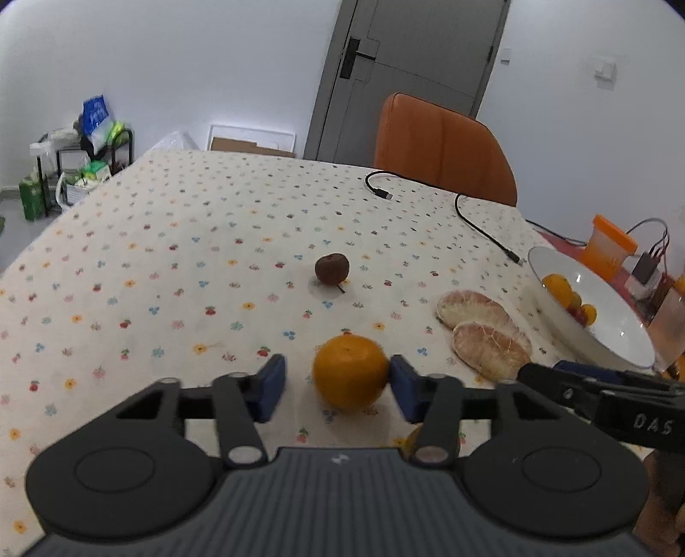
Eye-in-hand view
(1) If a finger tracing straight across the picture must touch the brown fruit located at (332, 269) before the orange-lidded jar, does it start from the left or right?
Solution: Left.
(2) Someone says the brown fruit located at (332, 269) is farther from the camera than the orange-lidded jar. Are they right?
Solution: No.
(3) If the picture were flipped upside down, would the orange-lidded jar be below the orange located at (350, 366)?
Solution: Yes.
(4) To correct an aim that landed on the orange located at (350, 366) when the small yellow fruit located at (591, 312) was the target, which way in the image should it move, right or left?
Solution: Right.
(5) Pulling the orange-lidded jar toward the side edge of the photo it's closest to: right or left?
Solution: Right.
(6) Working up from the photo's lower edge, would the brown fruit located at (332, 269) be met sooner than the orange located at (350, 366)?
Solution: No.
